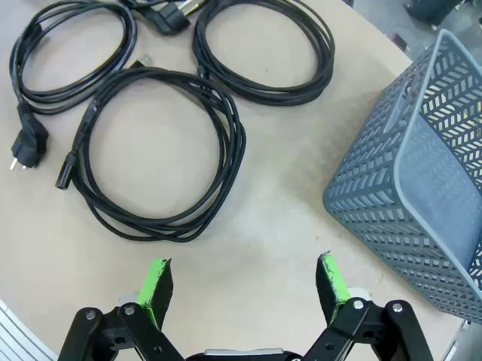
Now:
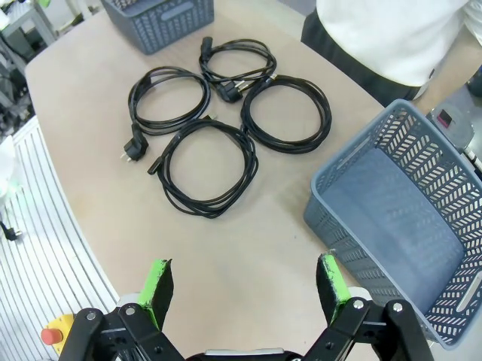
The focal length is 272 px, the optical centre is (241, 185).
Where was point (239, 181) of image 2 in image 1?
[219, 168]
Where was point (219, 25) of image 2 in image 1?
out of view
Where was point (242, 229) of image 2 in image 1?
[239, 246]
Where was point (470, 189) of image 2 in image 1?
out of view
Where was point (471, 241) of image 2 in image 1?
out of view
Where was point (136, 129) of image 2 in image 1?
[25, 113]
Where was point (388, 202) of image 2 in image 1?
[418, 161]
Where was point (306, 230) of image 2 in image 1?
[332, 224]
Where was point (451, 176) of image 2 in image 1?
out of view
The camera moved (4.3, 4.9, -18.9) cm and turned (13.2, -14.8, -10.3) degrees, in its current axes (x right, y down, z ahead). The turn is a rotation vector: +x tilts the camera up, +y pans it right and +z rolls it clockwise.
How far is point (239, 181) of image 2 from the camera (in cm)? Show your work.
Same point in image 1: (219, 168)
Lens distortion: small
Without the rotation = (219, 168) rotated by (-13.2, 14.8, 10.3) degrees = (288, 234)
Parallax in y = 234 - 181 = 53 px
Pixels from centre = 234 - 185 = 49 px
Depth = (focal length * move down - pixels from centre * move ahead) / parallax = (272 * 4.9 - 49 * (-18.9)) / 53 = (1332.8 - (-926.1)) / 53 = 2258.9 / 53 = 42.6 cm
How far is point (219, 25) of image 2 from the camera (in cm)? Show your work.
Same point in image 1: out of view, so can't triangulate
Depth by eye ~ 59.2 cm
